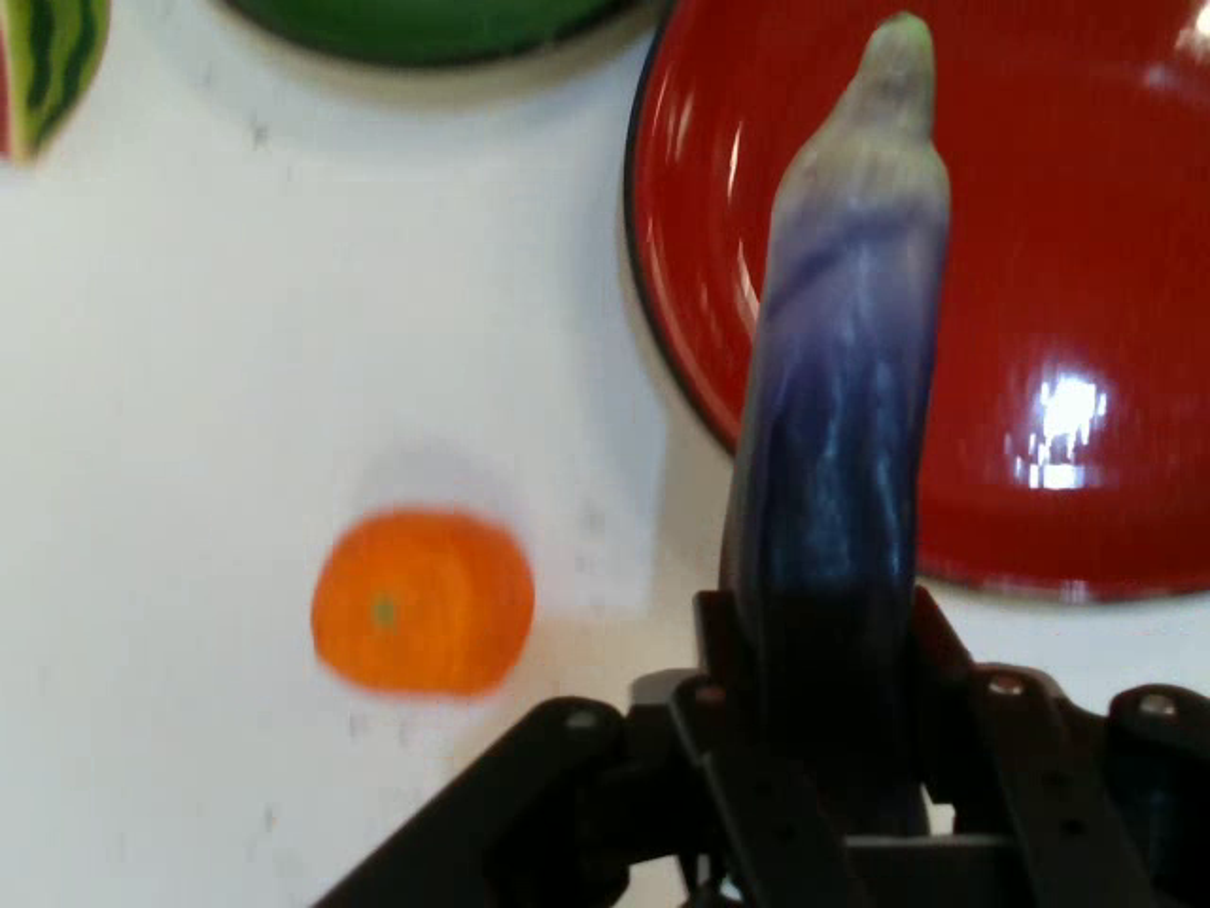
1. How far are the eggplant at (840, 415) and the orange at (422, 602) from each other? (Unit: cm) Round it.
The Euclidean distance from the eggplant at (840, 415) to the orange at (422, 602) measures 19 cm.
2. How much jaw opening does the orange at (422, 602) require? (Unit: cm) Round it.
To fit around the orange at (422, 602), the fingers should spread 7 cm.
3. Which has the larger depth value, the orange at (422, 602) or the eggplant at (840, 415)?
As for the orange at (422, 602) and the eggplant at (840, 415), the farther away is the orange.
